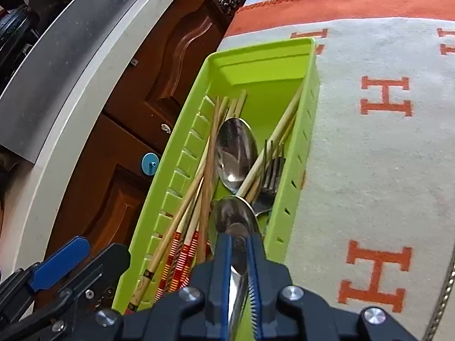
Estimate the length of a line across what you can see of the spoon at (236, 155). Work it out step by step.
Actual size ≈ 3.6 cm
Edge pixels: (215, 154), (257, 156)
Size in the image = √((257 - 215)² + (156 - 154)²) = 42 px
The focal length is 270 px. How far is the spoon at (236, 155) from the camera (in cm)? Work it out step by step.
Depth = focal length · actual size / size in the image = 270 · 3.6 / 42 = 23.1 cm
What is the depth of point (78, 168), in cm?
31.0
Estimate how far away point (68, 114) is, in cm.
28.0
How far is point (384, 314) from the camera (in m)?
0.065
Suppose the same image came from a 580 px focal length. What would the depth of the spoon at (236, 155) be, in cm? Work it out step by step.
Depth = focal length · actual size / size in the image = 580 · 3.6 / 42 = 49.7 cm
